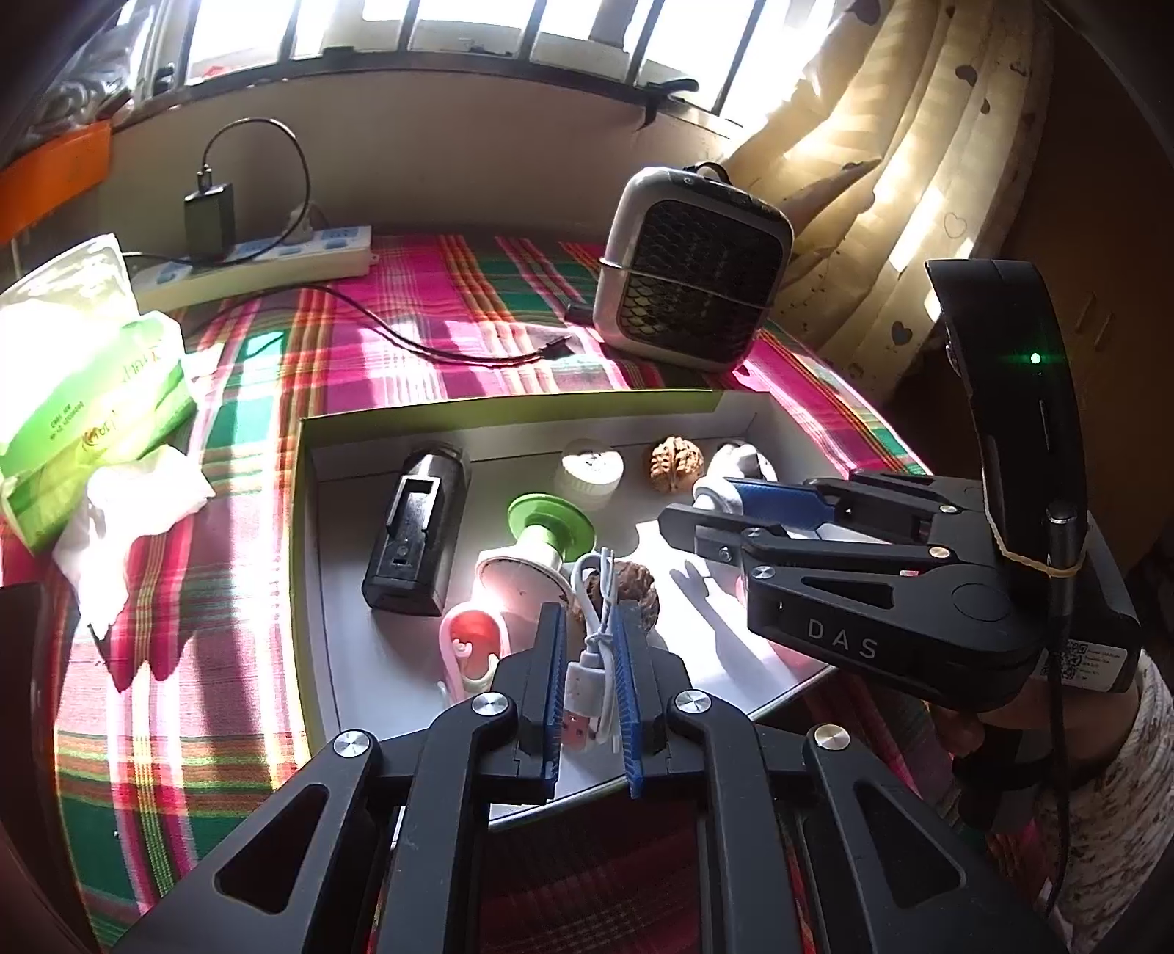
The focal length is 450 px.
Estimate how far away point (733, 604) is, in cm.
18.1
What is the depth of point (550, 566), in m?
0.14
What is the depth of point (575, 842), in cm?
10.8
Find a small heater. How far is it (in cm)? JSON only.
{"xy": [695, 260], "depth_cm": 24.4}
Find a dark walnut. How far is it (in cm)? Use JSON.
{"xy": [679, 461], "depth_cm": 19.8}
